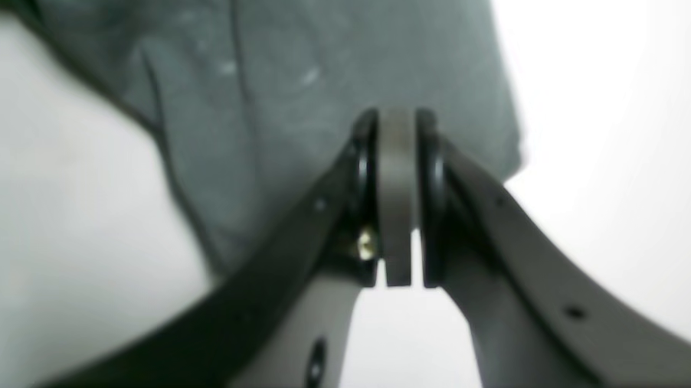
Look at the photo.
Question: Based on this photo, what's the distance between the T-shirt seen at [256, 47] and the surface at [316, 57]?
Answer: About 2.7 cm.

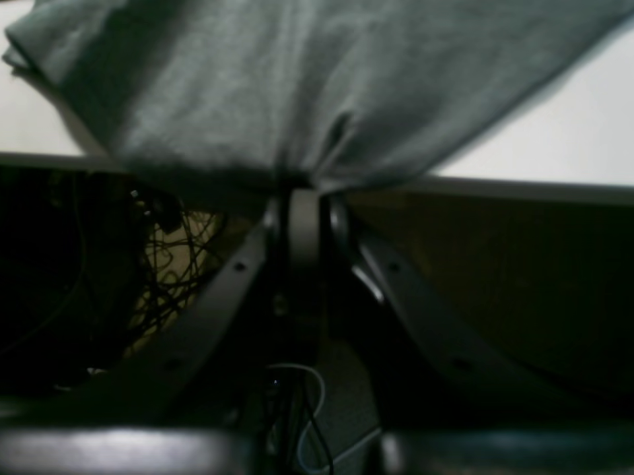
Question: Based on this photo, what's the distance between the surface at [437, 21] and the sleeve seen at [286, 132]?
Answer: About 5.6 cm.

